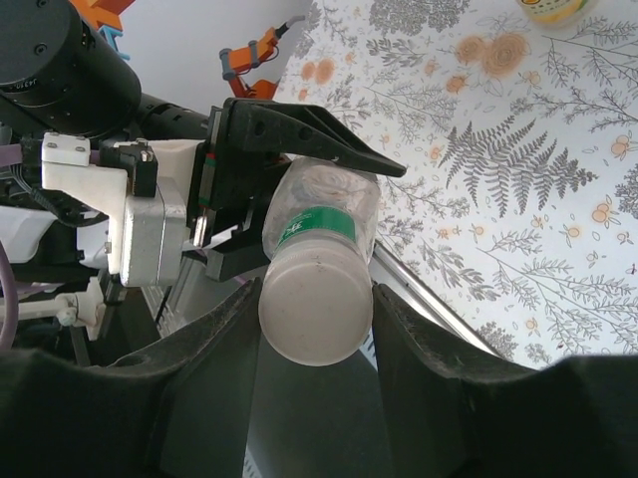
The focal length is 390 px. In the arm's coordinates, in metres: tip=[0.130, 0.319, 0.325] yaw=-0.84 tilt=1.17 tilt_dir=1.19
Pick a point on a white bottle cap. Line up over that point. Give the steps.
White bottle cap: at (316, 312)
Going straight down, the gripper lands at: (562, 283)
Gap right in the image ≈ 0.013 m (as if seen from straight overhead; perspective puts the point's pixel left of the landing spot)
Gap up in the image ≈ -0.008 m
Image right, in the arm's axes = (cos(yaw), sin(yaw)) = (cos(-0.84), sin(-0.84)) = (0.667, -0.745)
Image up, in the arm's axes = (-sin(yaw), cos(yaw)) = (0.745, 0.667)
Move = gap right × image right + gap up × image up = 0.013 × (0.667, -0.745) + (-0.008) × (0.745, 0.667) = (0.003, -0.015) m
Goal = tip + move = (0.130, 0.319) + (0.003, -0.015) = (0.133, 0.304) m
Length of the move = √(0.003² + (-0.015)²) = 0.015 m
Already lined up (within 0.02 m)? 0.015 < 0.02, so yes
